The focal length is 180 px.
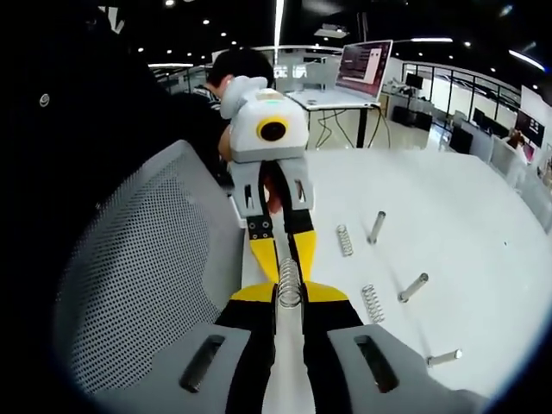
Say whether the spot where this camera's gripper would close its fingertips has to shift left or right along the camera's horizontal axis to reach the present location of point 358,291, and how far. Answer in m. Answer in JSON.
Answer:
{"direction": "right", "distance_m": 0.092}

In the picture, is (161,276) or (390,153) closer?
(161,276)

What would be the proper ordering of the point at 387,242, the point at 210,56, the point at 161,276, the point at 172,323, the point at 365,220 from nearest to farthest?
the point at 172,323, the point at 161,276, the point at 387,242, the point at 365,220, the point at 210,56

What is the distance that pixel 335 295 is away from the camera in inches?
3.37

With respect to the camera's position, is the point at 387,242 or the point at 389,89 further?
the point at 389,89

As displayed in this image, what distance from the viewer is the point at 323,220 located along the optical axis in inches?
12.17

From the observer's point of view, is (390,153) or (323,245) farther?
(390,153)

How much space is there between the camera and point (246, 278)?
234 millimetres

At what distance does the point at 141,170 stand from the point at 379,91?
0.64 m

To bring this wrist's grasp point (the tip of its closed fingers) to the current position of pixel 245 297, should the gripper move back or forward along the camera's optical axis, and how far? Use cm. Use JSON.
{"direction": "back", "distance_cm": 3.9}

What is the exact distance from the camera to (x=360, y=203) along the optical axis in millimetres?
336

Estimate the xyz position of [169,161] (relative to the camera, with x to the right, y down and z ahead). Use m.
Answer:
(-0.146, -0.054, 0.198)

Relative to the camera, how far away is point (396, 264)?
0.22 meters

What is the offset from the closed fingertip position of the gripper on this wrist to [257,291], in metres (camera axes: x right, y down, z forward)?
(-0.019, -0.012, -0.031)

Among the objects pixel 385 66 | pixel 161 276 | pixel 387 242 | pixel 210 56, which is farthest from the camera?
pixel 210 56

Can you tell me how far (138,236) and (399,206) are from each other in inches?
16.72

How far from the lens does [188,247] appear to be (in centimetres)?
20.3

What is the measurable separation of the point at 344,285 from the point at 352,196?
0.20 m

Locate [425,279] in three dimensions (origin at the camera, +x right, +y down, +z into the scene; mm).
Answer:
(155, 82, 141)

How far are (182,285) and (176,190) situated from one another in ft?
0.39

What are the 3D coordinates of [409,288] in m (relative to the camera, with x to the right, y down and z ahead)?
(0.151, 0.102, 0.163)

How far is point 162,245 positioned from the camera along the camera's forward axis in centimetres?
16.6

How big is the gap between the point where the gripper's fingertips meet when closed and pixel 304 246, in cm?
4.4

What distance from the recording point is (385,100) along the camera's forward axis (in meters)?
3.46

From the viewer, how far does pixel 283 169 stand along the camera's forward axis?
18.5 centimetres

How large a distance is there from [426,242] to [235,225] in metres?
0.34

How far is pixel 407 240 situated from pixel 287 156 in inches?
9.55
